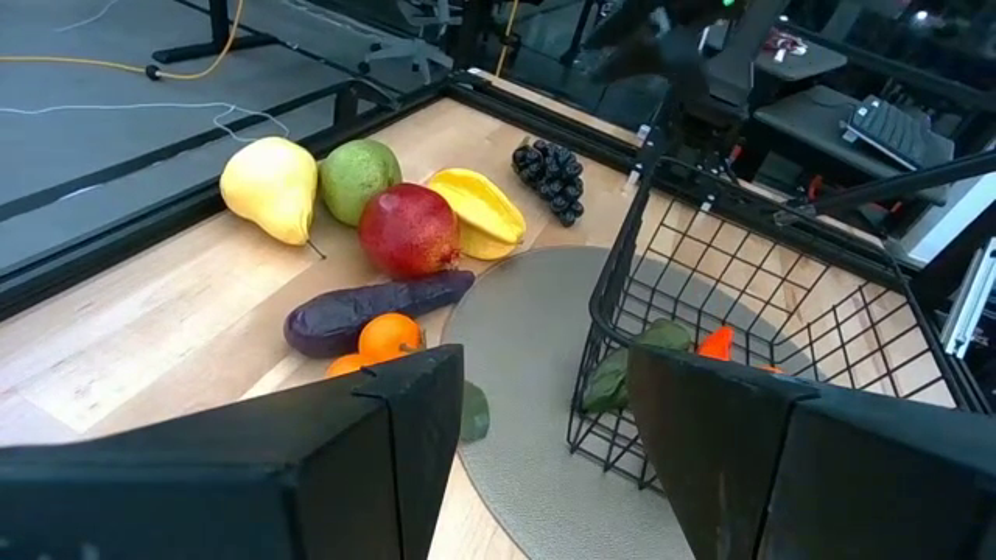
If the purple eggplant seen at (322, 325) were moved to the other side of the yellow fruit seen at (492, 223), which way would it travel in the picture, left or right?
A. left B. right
B
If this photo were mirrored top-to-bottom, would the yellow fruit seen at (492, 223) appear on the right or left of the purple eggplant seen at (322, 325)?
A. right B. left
A
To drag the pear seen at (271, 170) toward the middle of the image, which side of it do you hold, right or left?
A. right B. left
A
